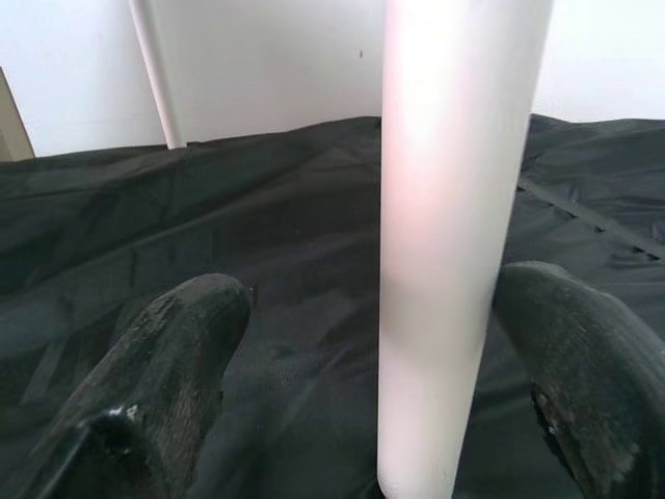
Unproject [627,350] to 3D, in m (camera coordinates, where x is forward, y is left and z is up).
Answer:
(0.061, -0.043, -0.016)

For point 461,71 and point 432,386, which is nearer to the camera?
point 461,71

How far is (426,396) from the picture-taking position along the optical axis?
107 mm

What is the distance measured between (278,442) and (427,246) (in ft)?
0.277

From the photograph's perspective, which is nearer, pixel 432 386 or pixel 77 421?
pixel 77 421

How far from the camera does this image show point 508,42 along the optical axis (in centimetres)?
7.1

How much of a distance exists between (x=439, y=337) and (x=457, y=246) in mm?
24

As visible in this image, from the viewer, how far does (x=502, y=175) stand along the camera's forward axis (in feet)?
0.270

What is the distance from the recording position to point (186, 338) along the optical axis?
0.070 m

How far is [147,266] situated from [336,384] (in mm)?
146

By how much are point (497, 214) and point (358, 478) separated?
0.299 feet

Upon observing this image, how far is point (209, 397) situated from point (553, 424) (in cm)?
6.2

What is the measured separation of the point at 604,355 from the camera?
0.207 feet

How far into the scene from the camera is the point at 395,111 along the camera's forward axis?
8.3 centimetres

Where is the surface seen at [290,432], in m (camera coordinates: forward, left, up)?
(0.134, 0.013, -0.061)

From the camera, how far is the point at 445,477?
11.7 cm

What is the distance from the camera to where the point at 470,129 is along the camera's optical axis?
0.254 ft

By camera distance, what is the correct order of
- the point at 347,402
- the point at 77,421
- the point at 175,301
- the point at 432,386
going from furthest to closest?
the point at 347,402
the point at 432,386
the point at 175,301
the point at 77,421

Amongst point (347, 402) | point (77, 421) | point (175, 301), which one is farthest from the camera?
point (347, 402)

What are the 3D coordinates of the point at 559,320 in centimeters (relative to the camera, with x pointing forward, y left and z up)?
(7.3, -4.0, -1.3)

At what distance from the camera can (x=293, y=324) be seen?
17.6 cm

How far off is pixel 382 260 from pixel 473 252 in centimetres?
2.2

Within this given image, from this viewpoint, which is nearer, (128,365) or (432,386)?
(128,365)
